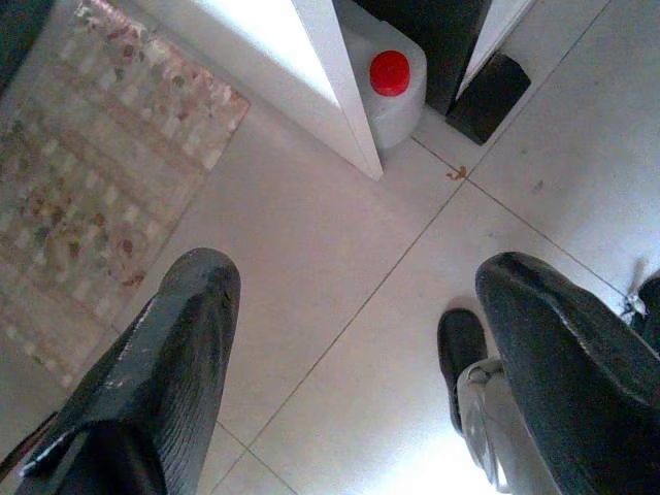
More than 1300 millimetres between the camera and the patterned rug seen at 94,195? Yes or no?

no

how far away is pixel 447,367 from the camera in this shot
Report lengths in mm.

608

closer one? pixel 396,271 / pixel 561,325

pixel 561,325

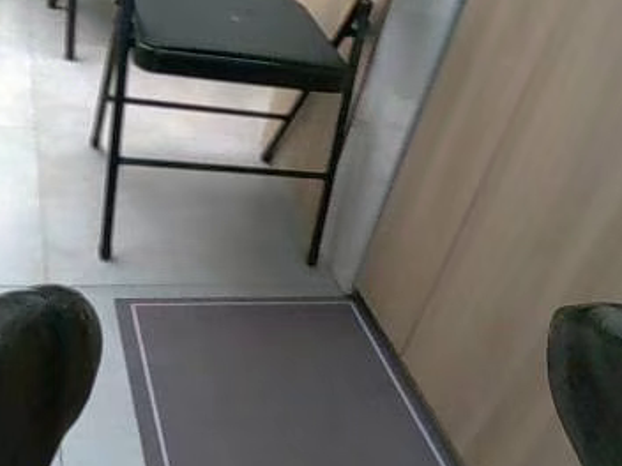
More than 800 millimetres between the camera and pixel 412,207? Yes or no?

yes

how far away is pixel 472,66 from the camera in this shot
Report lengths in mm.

1115

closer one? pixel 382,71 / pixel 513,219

pixel 513,219

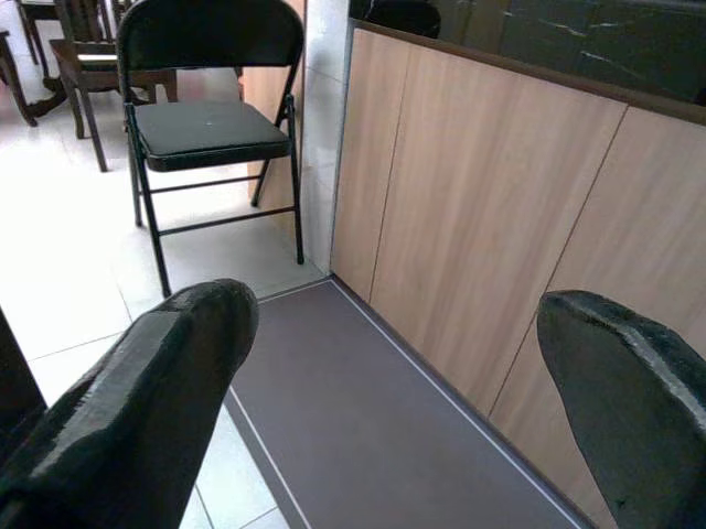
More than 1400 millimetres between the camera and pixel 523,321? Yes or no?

no

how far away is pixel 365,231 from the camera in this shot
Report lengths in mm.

1223

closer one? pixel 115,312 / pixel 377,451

pixel 377,451

